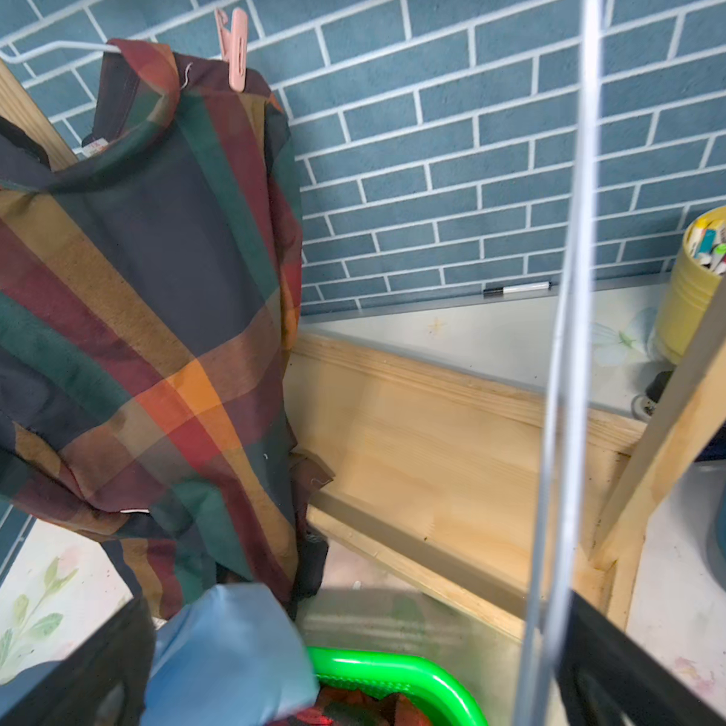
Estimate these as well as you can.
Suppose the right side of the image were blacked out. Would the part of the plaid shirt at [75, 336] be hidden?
no

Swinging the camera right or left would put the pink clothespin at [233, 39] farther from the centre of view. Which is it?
right

